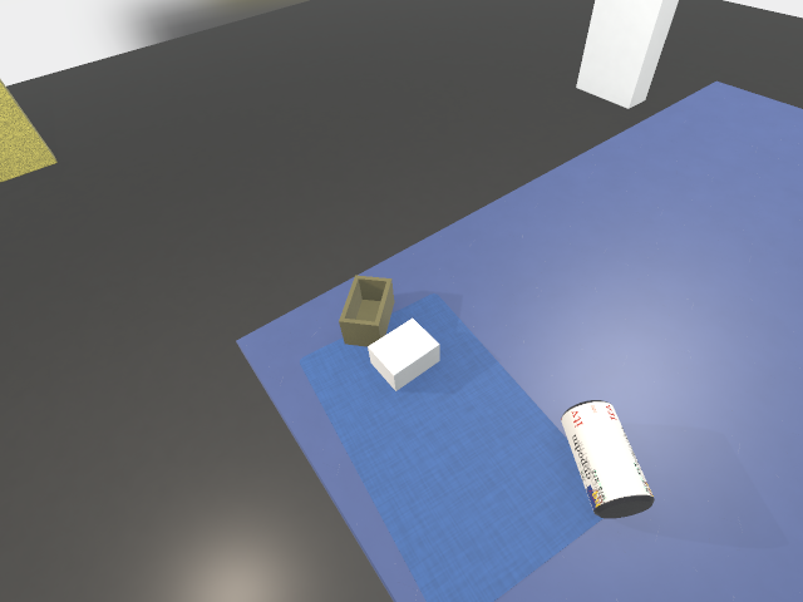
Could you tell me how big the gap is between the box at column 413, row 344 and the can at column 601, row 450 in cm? 18.8
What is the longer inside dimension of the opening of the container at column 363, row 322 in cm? 8.3
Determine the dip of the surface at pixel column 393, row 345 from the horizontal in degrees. 0
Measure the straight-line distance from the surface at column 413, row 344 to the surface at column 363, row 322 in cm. 8.1
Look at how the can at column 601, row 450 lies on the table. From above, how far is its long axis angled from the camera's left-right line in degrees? 84
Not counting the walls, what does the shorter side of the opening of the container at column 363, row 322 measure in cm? 4.7
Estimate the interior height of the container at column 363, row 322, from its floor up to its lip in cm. 5.1
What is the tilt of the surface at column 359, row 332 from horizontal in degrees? 90
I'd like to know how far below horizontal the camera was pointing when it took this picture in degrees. 49
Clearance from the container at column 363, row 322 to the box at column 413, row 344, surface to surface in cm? 1.1
